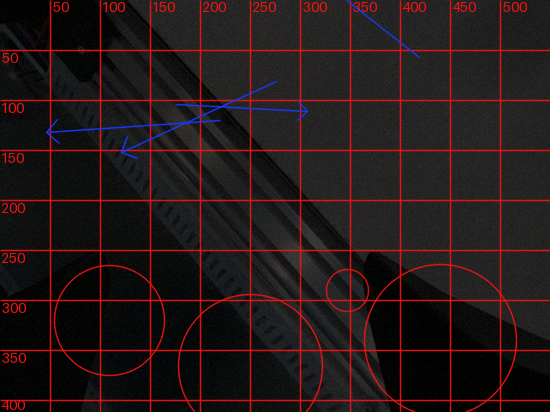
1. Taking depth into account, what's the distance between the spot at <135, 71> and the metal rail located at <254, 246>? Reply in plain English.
Straight-line distance, the spot at <135, 71> to the metal rail located at <254, 246>: 18.3cm.
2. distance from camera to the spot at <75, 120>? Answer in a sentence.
The distance between the camera and the spot at <75, 120> comes out to 49.9cm.
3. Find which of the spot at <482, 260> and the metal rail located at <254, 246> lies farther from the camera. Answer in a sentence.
Between the spot at <482, 260> and the metal rail located at <254, 246>, the object deeper in the scene is the metal rail located at <254, 246>.
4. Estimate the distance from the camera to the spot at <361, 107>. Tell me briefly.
Measured from the camera, the spot at <361, 107> is 33.3cm away.
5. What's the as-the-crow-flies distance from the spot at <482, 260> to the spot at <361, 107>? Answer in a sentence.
The real-world distance between the spot at <482, 260> and the spot at <361, 107> is approximately 12.4cm.
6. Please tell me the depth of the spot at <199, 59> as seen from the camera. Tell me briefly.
The spot at <199, 59> is at a depth of 39.0cm.
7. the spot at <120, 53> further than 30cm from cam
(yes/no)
yes
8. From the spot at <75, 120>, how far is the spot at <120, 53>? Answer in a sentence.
The direct distance between the spot at <75, 120> and the spot at <120, 53> works out to 10.6cm.
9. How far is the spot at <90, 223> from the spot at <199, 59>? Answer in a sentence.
The distance from the spot at <90, 223> to the spot at <199, 59> is 25.3cm.
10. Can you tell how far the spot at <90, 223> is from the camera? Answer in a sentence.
Seen from the camera, the spot at <90, 223> lies at a depth of 54.9cm.
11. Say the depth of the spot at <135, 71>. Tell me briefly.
The depth of the spot at <135, 71> is 42.9cm.
